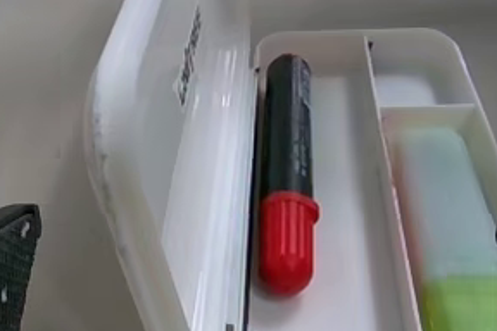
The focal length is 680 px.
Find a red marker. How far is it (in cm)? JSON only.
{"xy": [289, 211], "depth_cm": 20.3}
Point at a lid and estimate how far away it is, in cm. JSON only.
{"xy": [175, 83], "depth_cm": 14.7}
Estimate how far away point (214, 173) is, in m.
0.185
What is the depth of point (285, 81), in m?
0.256
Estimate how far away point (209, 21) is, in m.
0.192
